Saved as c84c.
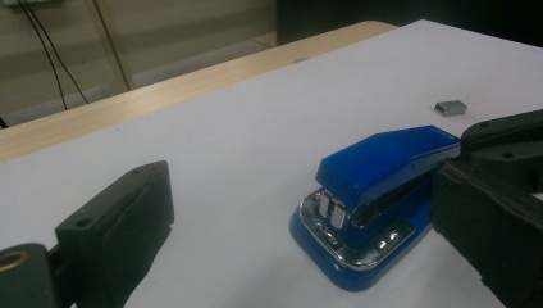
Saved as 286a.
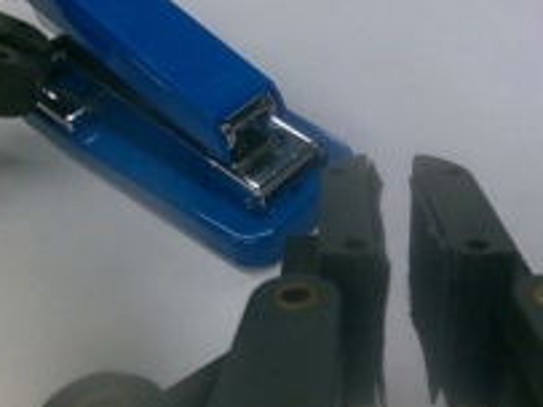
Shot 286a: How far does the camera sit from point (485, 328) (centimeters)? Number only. 6.8
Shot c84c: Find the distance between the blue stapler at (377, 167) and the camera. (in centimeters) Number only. 12.7
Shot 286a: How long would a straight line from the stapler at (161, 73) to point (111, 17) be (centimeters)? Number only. 2.6
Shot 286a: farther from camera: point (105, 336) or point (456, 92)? point (456, 92)
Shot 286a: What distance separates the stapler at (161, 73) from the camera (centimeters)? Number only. 16.3
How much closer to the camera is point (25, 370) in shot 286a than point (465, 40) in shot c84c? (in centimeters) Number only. 24.2
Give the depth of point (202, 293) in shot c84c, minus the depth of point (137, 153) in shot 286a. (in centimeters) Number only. -4.8
